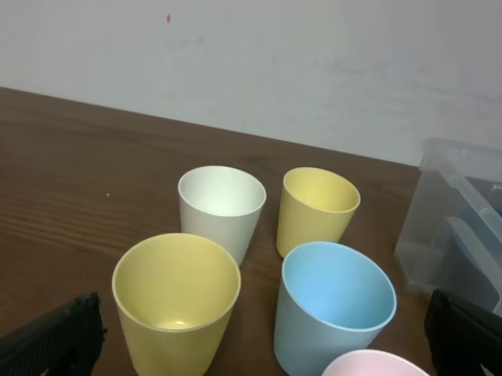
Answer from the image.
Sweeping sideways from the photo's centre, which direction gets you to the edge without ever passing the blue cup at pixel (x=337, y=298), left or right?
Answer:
left
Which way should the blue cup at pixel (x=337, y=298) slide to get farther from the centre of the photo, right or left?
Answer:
right
